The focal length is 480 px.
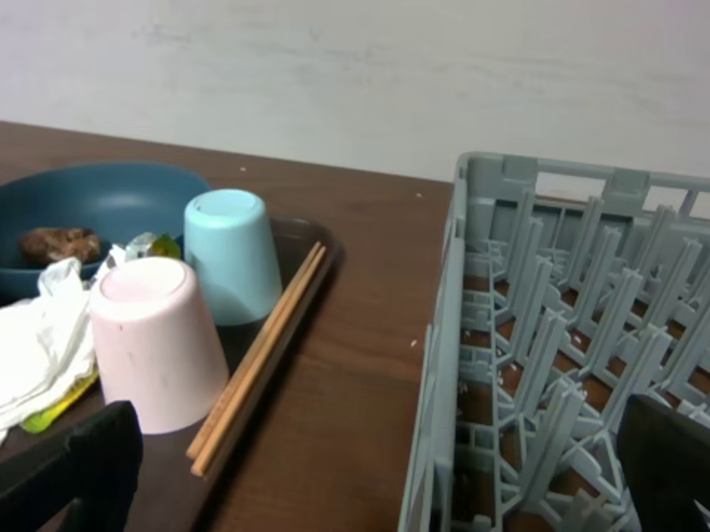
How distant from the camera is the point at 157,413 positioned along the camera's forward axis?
0.915 ft

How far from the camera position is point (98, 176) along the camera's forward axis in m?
0.483

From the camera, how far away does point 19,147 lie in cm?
65.3

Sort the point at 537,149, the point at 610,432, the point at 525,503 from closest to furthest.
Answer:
the point at 525,503 → the point at 610,432 → the point at 537,149

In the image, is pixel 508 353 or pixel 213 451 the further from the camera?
pixel 508 353

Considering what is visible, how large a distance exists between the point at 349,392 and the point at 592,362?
0.572 feet

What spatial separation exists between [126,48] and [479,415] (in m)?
0.618

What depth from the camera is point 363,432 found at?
29.4 cm

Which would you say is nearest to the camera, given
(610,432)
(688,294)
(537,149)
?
(610,432)

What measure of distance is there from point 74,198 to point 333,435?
0.357 meters

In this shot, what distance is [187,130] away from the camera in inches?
26.24

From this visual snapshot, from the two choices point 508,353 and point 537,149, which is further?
point 537,149

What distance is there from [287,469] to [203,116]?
51.6 cm

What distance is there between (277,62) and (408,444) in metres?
0.478

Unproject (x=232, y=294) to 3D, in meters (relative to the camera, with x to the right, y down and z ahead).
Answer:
(-0.087, 0.021, 0.351)

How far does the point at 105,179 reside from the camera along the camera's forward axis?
0.485 meters

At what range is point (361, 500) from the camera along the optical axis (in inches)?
10.16

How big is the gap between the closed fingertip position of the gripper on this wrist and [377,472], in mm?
196

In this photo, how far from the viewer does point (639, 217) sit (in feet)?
1.242

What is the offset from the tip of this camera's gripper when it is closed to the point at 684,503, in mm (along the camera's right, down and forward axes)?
(49, 4, -21)

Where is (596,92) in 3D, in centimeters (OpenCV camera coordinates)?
(26.4, -19.0, 50.9)

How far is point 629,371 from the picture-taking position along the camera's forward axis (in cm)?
27.8

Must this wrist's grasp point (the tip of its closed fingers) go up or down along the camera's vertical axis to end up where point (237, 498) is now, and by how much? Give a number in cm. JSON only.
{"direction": "down", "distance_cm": 9.0}

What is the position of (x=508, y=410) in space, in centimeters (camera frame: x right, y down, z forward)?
(10.1, 9.4, 31.0)

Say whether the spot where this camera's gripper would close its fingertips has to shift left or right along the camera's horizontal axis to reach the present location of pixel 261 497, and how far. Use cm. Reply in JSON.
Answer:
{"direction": "left", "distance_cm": 5.4}

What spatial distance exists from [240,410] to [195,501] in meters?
0.055

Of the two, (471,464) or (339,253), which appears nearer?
(471,464)
